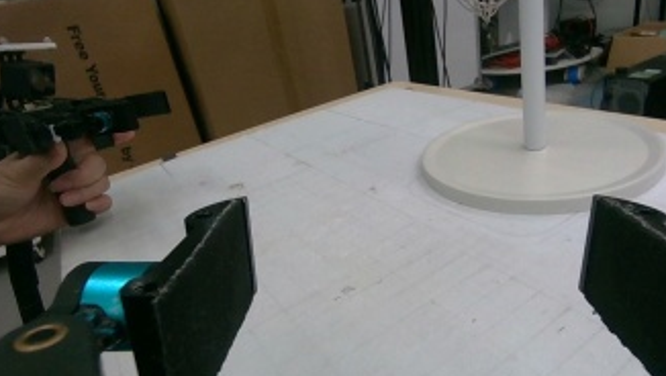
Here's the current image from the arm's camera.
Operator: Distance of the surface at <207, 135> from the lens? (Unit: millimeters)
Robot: 2136
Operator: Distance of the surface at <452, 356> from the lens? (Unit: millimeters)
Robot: 214
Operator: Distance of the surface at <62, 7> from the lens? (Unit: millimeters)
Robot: 1738
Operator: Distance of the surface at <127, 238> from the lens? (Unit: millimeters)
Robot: 427
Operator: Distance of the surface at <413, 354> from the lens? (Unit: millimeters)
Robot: 222
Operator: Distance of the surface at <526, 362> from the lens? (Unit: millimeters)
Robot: 200
